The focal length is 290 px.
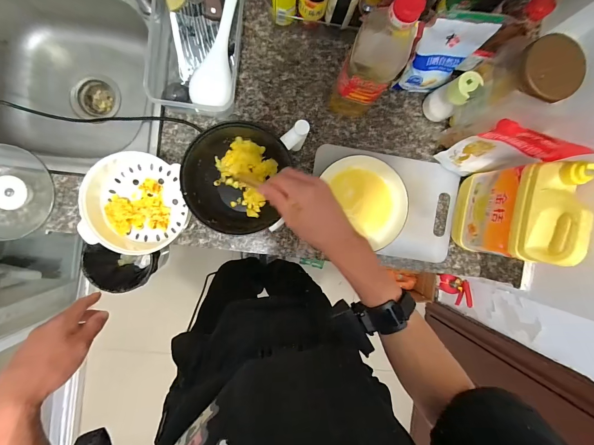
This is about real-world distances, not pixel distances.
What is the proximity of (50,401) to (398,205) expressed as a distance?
1.59m

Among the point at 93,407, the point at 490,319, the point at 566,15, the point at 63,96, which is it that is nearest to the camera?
the point at 566,15

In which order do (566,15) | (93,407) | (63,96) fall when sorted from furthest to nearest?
(93,407)
(63,96)
(566,15)

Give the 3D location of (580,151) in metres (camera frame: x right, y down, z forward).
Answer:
(0.414, -0.103, 0.421)

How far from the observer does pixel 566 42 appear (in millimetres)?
399

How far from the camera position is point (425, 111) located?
1.875 feet

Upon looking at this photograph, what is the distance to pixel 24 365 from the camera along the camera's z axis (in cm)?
29.1

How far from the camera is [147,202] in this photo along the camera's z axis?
21.03 inches

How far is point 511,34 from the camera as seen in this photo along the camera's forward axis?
0.45 m

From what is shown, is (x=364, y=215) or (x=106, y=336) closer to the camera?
(x=364, y=215)

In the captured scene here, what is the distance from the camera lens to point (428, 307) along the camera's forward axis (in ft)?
4.57

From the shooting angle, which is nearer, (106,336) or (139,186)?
(139,186)

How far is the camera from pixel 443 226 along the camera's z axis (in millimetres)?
588

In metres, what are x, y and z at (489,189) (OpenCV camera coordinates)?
(0.335, -0.057, 0.501)

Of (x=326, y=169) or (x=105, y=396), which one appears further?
(x=105, y=396)

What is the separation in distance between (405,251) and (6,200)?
739mm

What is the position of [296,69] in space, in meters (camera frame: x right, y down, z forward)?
(-0.002, -0.297, 0.559)

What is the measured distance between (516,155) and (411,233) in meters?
0.22

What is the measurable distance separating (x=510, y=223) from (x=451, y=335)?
100.0 cm

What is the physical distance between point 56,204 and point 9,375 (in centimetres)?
34.4

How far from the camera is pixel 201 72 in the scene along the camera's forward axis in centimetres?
50.2

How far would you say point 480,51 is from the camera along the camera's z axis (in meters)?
0.49

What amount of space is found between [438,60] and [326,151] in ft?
0.81
